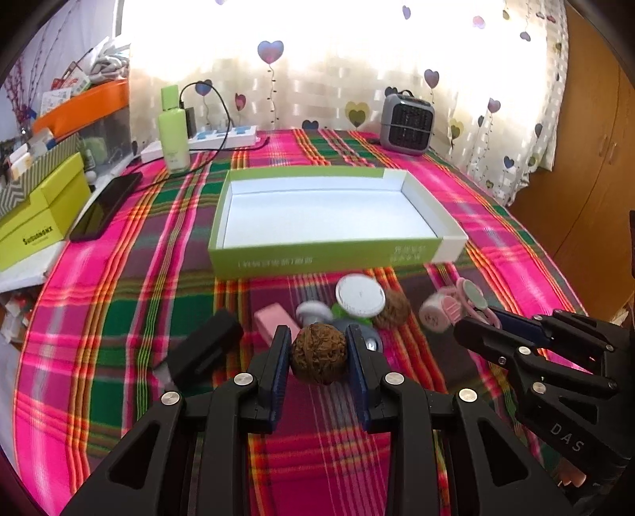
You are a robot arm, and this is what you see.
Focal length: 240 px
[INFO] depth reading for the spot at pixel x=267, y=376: 8 cm
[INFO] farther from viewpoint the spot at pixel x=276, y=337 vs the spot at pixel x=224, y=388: The spot at pixel x=276, y=337
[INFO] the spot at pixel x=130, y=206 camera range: 27 cm
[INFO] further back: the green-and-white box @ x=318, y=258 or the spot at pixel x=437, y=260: The spot at pixel x=437, y=260
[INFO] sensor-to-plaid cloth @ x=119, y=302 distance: 17 cm
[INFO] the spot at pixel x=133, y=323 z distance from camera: 16 cm
